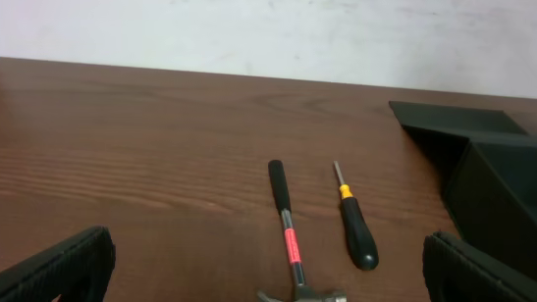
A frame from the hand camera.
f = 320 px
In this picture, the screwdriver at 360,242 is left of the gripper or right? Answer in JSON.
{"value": "right"}
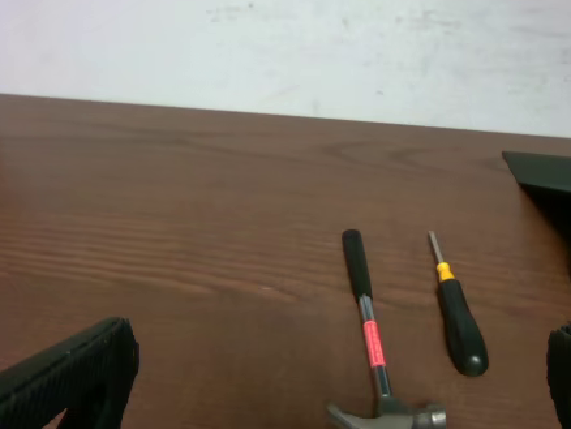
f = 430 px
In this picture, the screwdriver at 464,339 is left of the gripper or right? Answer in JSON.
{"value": "right"}
